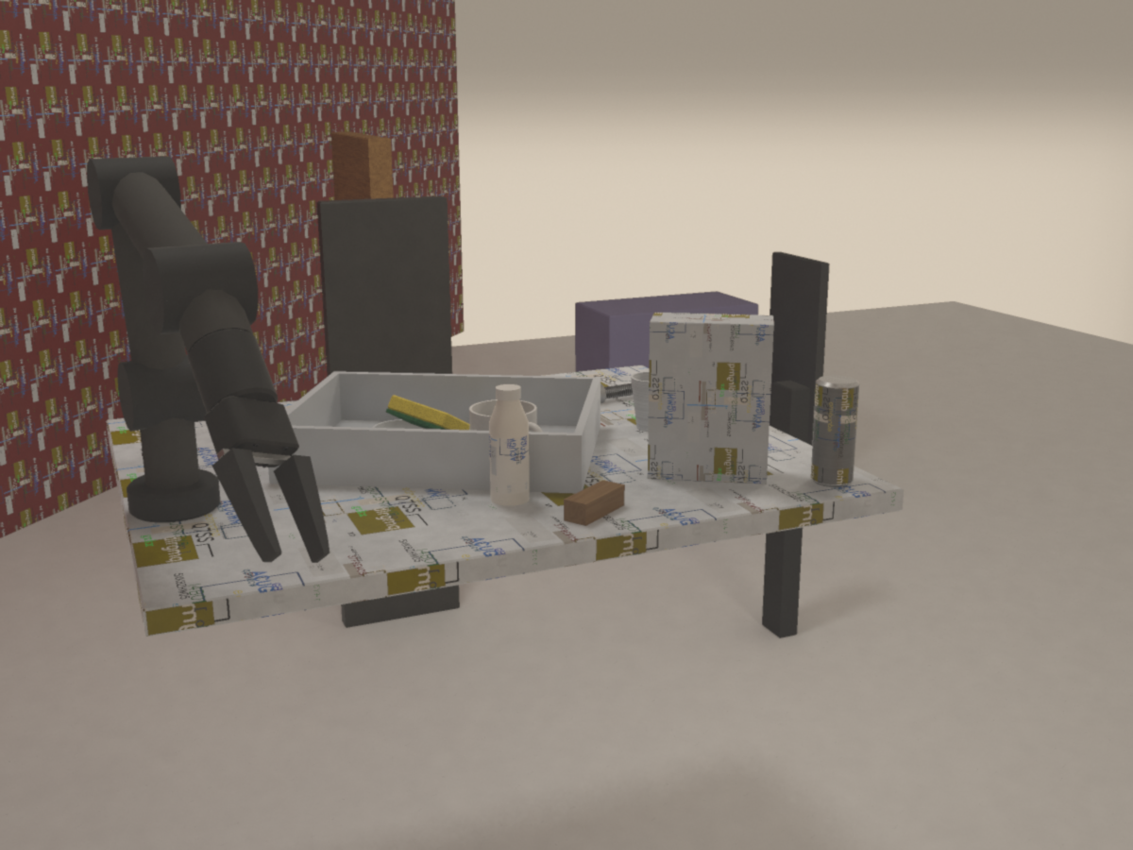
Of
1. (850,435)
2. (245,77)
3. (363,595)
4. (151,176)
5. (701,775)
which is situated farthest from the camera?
(245,77)

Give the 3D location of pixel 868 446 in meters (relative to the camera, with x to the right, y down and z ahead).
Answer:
(1.134, 0.080, 4.522)

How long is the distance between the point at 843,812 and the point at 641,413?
3.287 ft

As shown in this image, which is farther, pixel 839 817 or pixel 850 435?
pixel 839 817

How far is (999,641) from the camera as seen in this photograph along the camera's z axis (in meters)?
2.95

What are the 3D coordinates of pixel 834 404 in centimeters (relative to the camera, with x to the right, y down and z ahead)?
(32.9, -2.5, 148.0)

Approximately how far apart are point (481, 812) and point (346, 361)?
44.14 inches

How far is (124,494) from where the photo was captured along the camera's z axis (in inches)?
58.92

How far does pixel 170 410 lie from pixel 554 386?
0.58 meters

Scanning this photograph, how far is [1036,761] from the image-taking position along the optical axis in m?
2.44

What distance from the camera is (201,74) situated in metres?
4.32

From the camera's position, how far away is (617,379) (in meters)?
2.06

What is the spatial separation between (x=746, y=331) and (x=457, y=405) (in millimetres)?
499

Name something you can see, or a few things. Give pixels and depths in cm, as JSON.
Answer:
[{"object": "bottle", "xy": [509, 449], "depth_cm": 143.1}, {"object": "box", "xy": [709, 397], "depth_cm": 150.4}]

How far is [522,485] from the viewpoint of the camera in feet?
4.76

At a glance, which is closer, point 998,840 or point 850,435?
point 850,435

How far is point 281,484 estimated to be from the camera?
1.09 metres

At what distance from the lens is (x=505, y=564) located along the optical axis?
1313 mm
